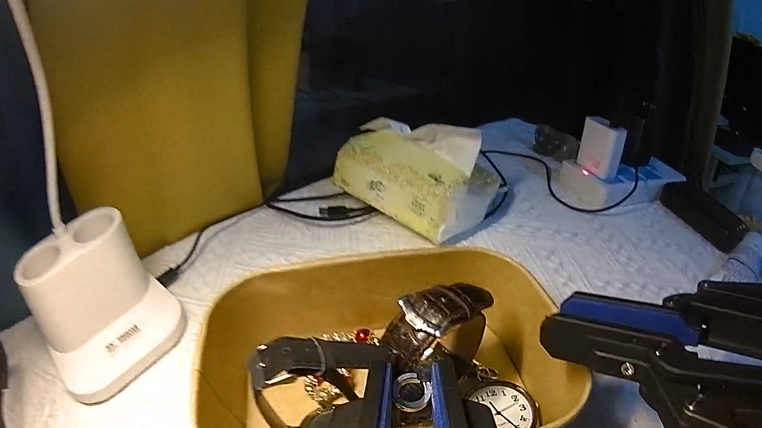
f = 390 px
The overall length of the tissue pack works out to 5 inches.
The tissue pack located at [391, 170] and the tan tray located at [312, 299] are 5 inches apart.
